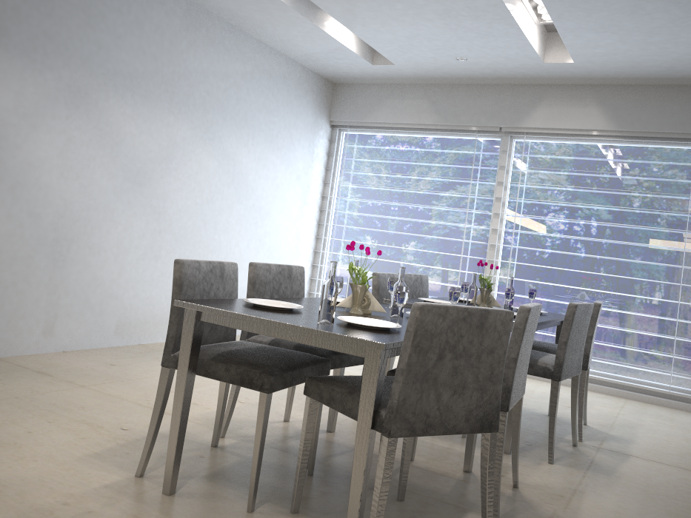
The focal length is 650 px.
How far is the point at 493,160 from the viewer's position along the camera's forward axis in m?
5.90

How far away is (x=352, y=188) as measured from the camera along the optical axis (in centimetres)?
658

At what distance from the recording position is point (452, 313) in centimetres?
188

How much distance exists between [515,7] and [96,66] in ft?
8.87

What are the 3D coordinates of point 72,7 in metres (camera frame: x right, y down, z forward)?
(-1.63, -1.50, 3.83)

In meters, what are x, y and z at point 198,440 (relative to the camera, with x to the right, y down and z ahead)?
(-0.61, 0.75, 2.81)

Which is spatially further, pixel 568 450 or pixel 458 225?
pixel 458 225

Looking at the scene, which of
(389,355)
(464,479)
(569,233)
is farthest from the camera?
(569,233)

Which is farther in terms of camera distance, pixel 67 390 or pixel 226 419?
pixel 67 390

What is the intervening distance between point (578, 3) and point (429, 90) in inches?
92.8

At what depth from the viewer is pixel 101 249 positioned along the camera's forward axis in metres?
4.29

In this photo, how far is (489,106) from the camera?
5.77m

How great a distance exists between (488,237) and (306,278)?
6.07 feet

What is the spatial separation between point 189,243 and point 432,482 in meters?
2.97

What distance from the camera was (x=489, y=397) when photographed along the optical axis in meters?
2.02

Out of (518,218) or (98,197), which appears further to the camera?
(518,218)

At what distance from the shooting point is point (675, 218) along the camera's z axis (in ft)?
17.0

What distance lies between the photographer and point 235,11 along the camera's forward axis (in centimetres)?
476

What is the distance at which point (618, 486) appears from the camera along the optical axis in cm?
294

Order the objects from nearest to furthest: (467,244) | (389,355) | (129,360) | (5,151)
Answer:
(389,355)
(5,151)
(129,360)
(467,244)

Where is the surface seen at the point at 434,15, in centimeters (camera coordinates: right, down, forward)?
(60, -164, 428)

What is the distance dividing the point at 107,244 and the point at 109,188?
370mm

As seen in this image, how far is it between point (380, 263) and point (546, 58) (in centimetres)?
247
